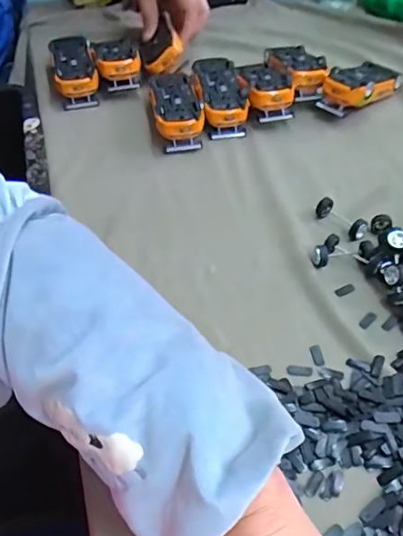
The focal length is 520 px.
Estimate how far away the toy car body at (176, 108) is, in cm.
61.9
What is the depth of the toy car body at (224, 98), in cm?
63.7
